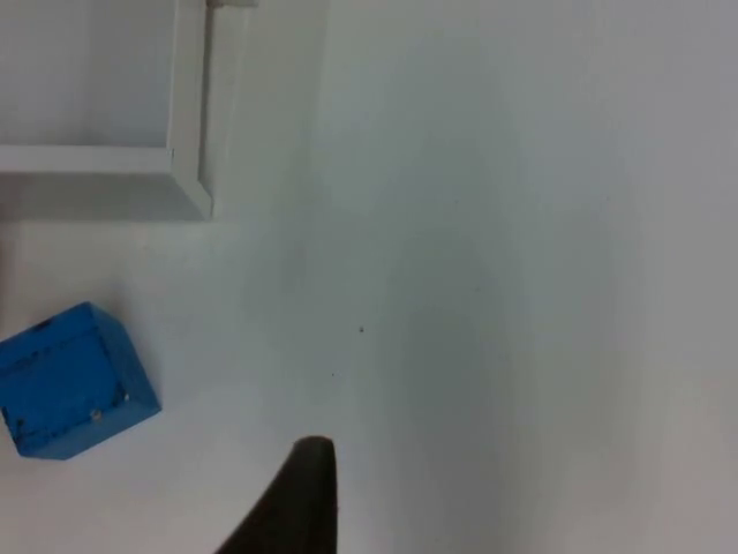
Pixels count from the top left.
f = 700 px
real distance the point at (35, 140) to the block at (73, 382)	15.4cm.
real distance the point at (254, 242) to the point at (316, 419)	9.7cm.
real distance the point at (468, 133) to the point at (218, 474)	22.0cm.
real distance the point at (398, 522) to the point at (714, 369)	17.4cm.
